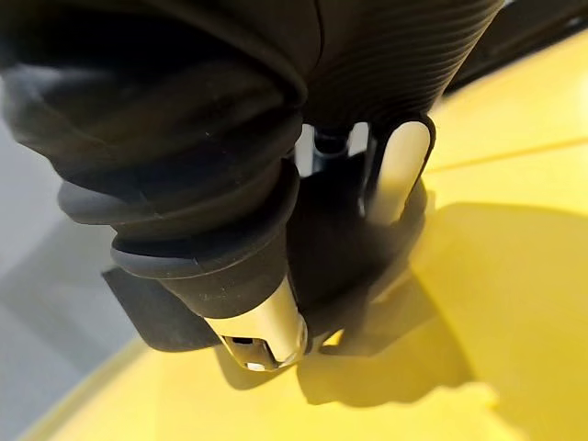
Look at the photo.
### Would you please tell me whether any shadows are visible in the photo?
Yes, there are dark shadows in the photo.

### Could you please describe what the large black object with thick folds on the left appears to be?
It appears to be a flexible, bellows-like black cover or sleeve.

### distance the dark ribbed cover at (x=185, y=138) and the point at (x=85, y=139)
16 mm

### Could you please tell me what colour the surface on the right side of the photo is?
Bright yellow.

